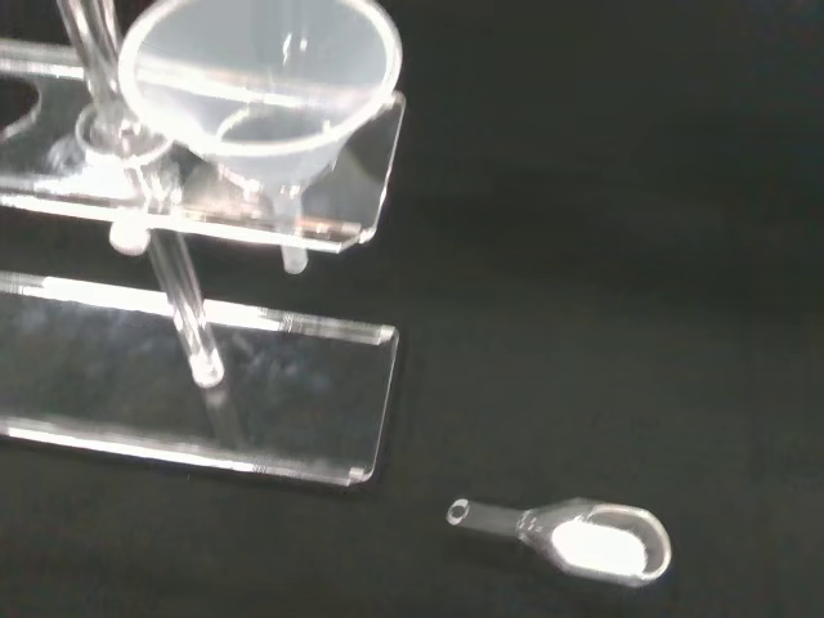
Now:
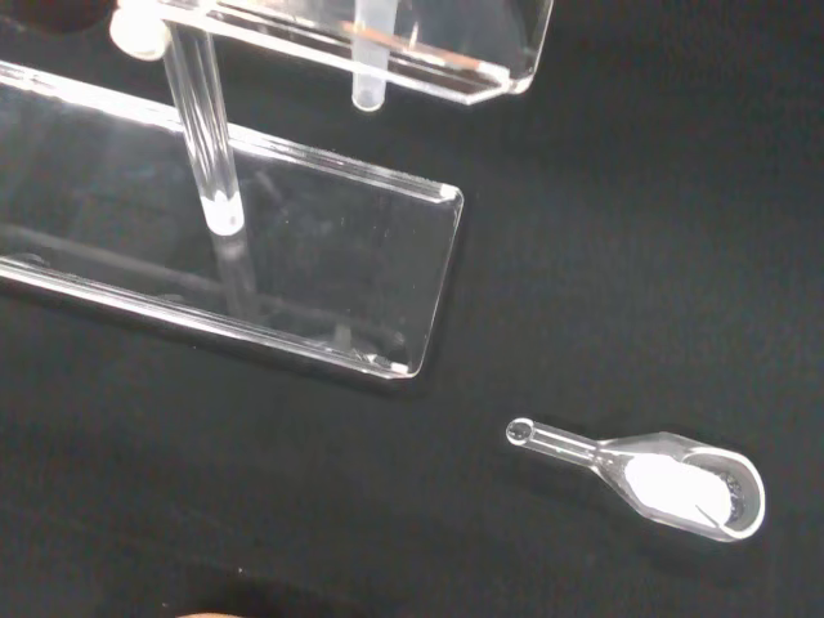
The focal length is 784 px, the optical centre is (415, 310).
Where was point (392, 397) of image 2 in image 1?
[353, 499]
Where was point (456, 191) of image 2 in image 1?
[393, 330]
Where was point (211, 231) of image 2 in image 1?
[198, 383]
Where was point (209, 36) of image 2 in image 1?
[180, 235]
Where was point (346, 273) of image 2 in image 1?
[309, 404]
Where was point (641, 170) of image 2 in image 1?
[539, 297]
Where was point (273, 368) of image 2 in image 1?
[254, 487]
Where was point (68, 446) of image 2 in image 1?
[91, 568]
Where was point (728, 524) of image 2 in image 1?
[643, 571]
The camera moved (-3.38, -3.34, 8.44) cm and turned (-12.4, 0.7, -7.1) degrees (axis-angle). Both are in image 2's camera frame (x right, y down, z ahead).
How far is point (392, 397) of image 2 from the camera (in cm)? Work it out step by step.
In image 1: (353, 499)
Lens distortion: small
Without the rotation = (353, 499) rotated by (12.4, -0.7, 7.1) degrees = (333, 317)
Shift in y = 317 − 397 = -80 px
Pixels from centre = 317 − 310 = 7 px
Depth = (focal length × move down − pixels from centre × move ahead) ÷ shift = (784 × (-3.34) − 7 × 8.44) ÷ (-80) = (-2618.56 − 59.08) ÷ (-80) = -2677.64 ÷ (-80) = 33.5 cm
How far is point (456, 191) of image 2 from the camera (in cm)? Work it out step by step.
In image 1: (393, 330)
Lens distortion: small
Without the rotation = (393, 330) rotated by (12.4, -0.7, 7.1) degrees = (391, 155)
Shift in x = 391 − 456 = -65 px
Pixels from centre = 391 − 415 = -24 px
Depth = (focal length × move right − pixels from centre × move ahead) ÷ shift = (784 × (-3.38) − (-24) × 8.44) ÷ (-65) = (-2649.92 − (-202.56)) ÷ (-65) = -2447.36 ÷ (-65) = 37.7 cm
